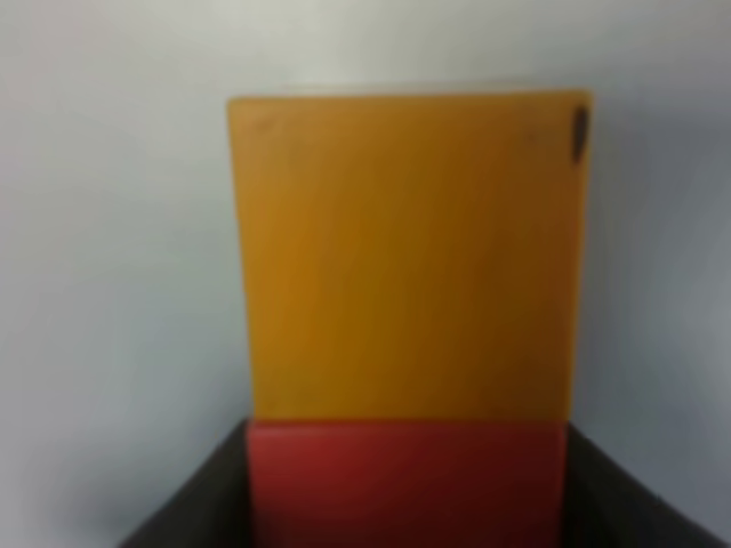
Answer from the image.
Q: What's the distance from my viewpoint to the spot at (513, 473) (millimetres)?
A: 94 mm from the camera.
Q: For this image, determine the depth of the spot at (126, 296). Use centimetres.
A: 11.9 cm, roughly.
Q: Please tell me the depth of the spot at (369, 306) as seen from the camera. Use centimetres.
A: Its depth is about 9.0 cm.
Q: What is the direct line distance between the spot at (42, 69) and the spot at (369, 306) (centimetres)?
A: That's roughly 6.5 cm.
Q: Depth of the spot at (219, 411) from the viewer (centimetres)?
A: Somewhere near 12.5 cm.
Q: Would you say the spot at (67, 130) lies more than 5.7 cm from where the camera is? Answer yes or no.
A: Yes
